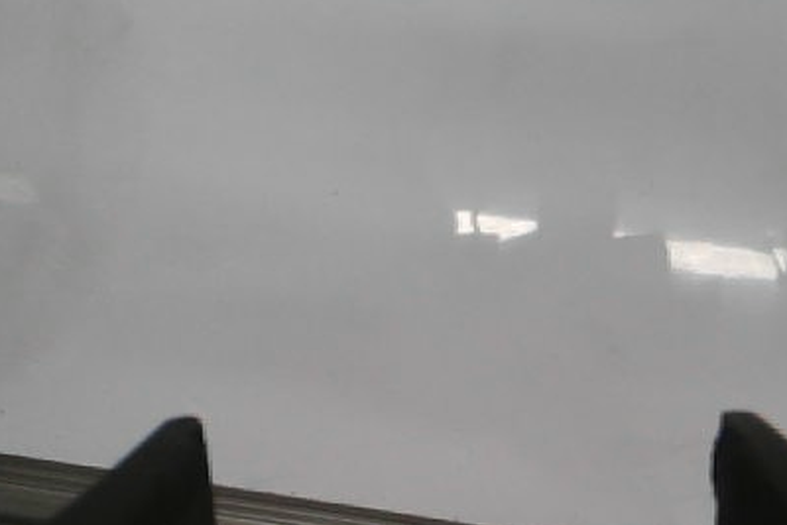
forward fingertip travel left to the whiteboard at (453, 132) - 6.6 inches
